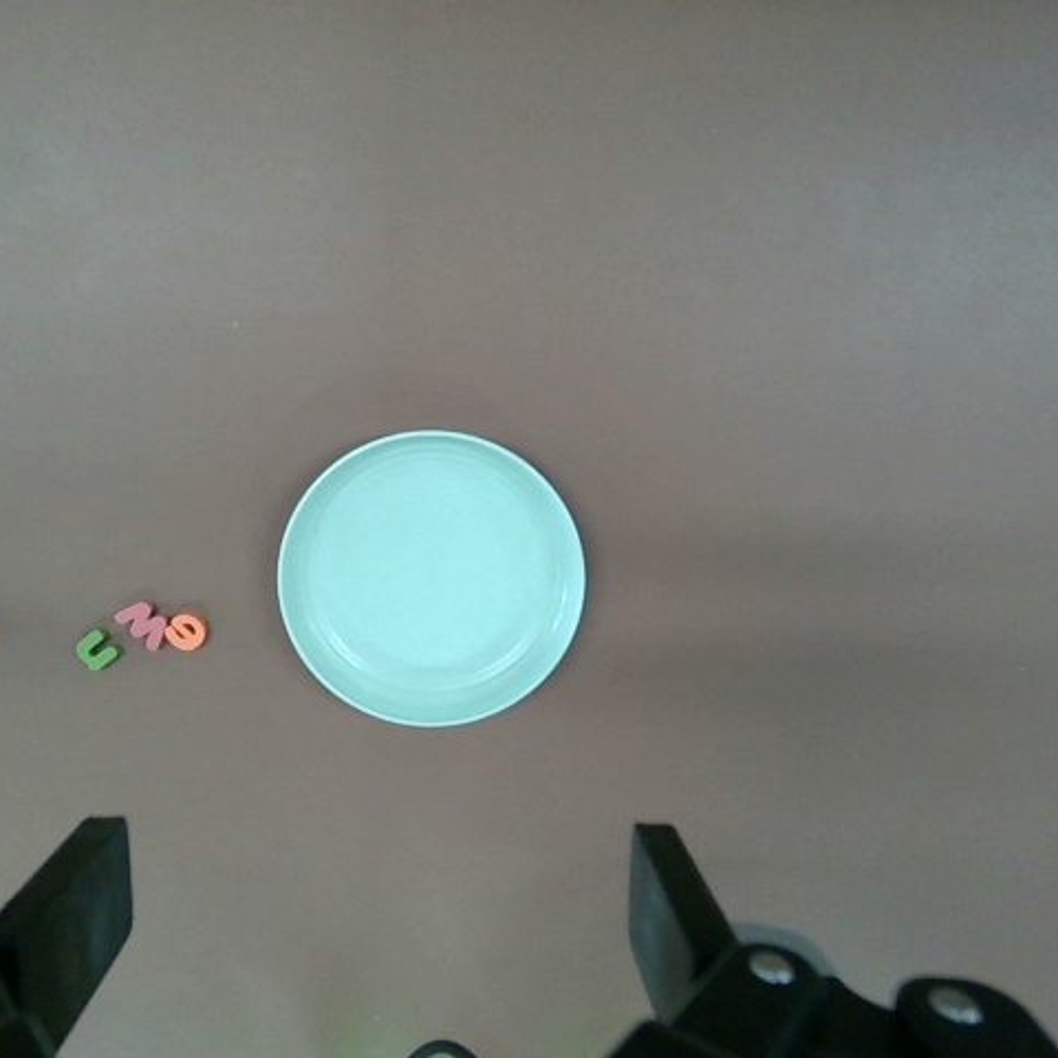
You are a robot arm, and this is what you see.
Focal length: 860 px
the green plate - width - 200 millimetres
the green plate range from camera - 571 millimetres
